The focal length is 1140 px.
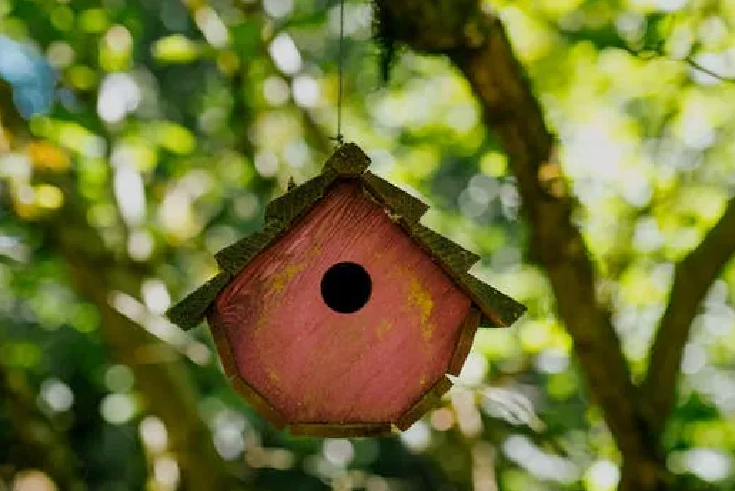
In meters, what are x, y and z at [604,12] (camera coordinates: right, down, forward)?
(0.86, -0.84, 4.19)

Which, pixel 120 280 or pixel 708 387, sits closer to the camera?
pixel 120 280

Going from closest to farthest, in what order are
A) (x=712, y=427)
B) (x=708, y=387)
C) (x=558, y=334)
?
(x=558, y=334) → (x=712, y=427) → (x=708, y=387)

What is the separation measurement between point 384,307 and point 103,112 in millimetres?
2351

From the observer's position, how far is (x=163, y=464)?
4154 millimetres

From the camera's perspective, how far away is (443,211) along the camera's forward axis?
5073mm

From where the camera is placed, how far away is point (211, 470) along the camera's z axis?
360 centimetres

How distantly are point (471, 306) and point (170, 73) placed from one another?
285 inches

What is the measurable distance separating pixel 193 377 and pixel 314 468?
92cm

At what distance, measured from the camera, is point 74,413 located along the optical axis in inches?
307

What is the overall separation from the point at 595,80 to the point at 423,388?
2619 millimetres

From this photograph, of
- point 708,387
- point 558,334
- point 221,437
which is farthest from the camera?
point 221,437

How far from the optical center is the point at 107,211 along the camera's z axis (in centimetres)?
461

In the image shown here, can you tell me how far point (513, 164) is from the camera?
2.61 m

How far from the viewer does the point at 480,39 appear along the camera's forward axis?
2443mm

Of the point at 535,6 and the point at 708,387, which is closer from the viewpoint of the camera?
the point at 535,6

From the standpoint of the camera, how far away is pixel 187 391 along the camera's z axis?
364 cm

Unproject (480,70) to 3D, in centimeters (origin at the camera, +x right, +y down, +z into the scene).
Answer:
(24, -38, 249)

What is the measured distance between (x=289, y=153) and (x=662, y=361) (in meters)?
2.52

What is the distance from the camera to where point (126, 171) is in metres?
4.04

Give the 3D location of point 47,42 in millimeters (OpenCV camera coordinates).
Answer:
(-1128, -716, 4050)

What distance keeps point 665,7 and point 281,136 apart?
1.75 m

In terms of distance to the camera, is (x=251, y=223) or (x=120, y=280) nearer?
(x=120, y=280)
